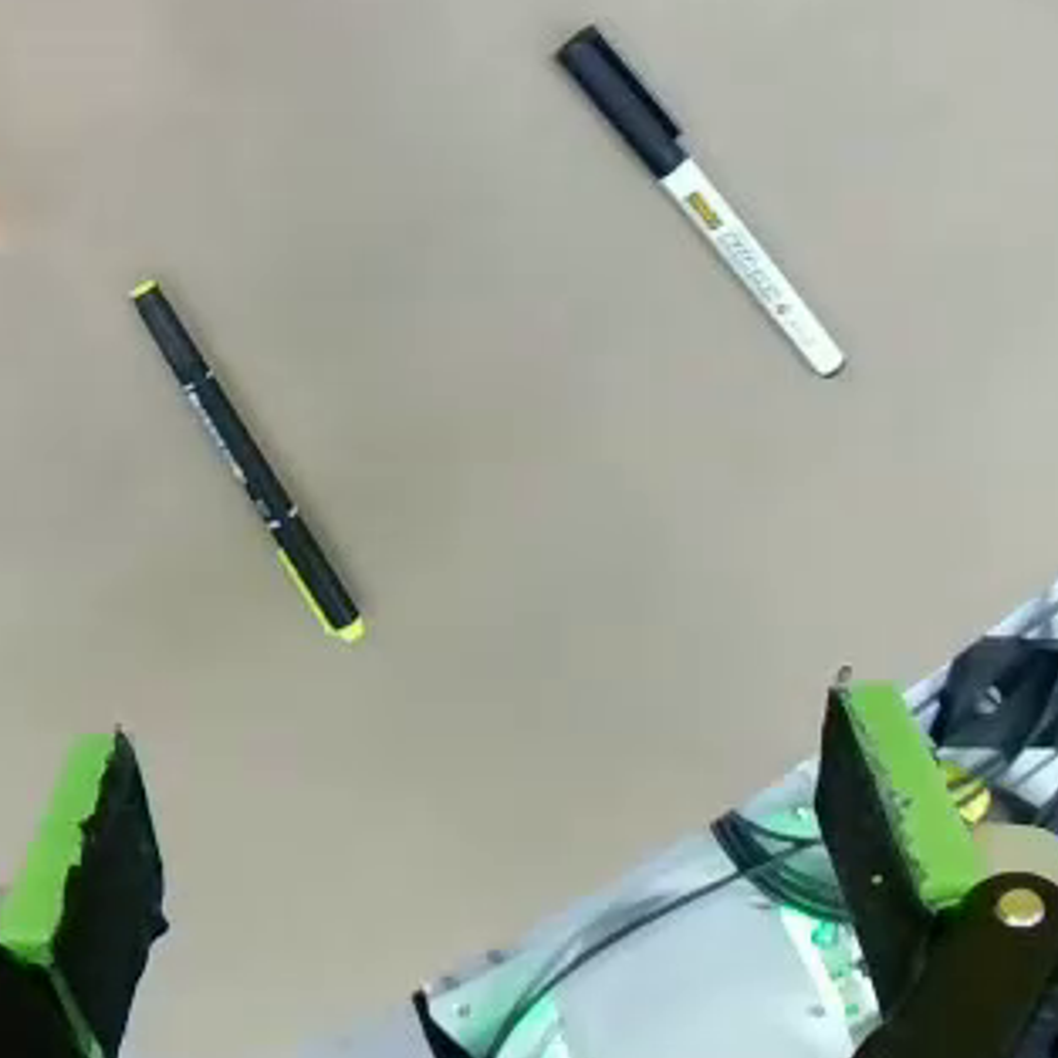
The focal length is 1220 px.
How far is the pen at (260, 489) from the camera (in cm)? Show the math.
Real size: about 13.3 cm
Opposite edges: (137, 289), (352, 637)
Apparent size = sqrt((352 - 137)^2 + (637 - 289)^2) = 409 px
Distance from the camera = focal length * real size / apparent size = 1220 * 13.3 / 409 = 39.7 cm
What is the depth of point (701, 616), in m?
0.416
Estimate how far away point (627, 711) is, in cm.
42.3
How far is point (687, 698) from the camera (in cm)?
42.4
